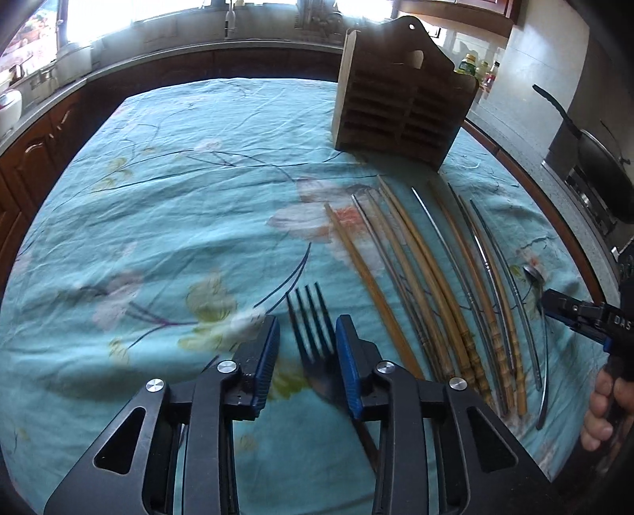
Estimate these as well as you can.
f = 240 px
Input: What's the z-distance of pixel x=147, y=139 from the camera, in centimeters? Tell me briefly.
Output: Looking through the camera, pixel x=147, y=139 is about 23 centimeters away.
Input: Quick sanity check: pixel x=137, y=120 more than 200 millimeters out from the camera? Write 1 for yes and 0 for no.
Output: 1
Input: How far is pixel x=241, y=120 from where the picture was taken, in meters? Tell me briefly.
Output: From the viewpoint of this photo, pixel x=241, y=120 is 0.27 meters away.
